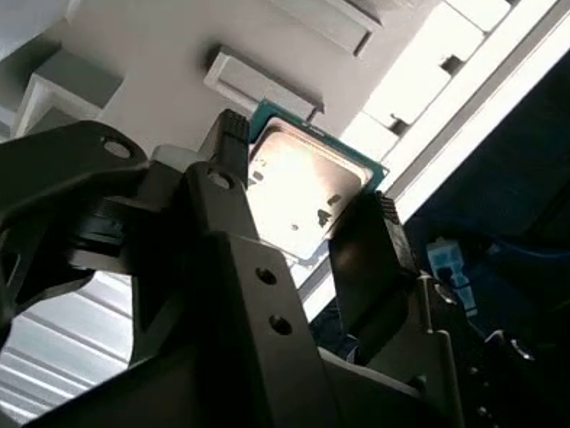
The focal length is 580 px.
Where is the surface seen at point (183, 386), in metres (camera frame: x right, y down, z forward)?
(-0.013, 0.023, 0.074)

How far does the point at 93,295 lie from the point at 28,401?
4.94 inches

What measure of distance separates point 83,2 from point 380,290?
8.29 inches

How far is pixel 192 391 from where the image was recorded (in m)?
0.074

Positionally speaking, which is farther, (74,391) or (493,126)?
(74,391)

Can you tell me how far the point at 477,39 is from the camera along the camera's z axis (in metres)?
0.282

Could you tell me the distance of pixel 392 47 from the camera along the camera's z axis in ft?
0.901

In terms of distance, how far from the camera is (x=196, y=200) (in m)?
0.101

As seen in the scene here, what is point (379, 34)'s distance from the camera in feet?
0.872

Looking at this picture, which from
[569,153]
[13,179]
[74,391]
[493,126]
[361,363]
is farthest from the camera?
[569,153]

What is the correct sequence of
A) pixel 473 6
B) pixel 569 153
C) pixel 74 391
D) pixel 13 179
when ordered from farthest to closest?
pixel 569 153 > pixel 74 391 > pixel 473 6 > pixel 13 179

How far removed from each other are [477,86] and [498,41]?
23mm

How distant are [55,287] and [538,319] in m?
1.525

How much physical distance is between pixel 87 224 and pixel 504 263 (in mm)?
1370

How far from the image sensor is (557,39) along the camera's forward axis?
0.916ft

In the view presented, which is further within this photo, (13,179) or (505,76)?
(505,76)

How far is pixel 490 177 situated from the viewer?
124.0cm

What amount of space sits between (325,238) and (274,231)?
0.047 ft

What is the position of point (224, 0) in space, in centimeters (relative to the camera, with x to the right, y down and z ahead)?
(-2.8, -9.7, 26.5)

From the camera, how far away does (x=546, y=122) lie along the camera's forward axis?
3.854 ft

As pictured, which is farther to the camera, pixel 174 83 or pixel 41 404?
pixel 41 404

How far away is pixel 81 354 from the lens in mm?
393

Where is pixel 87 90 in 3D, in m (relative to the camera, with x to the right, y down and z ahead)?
(-0.089, -0.055, 0.258)
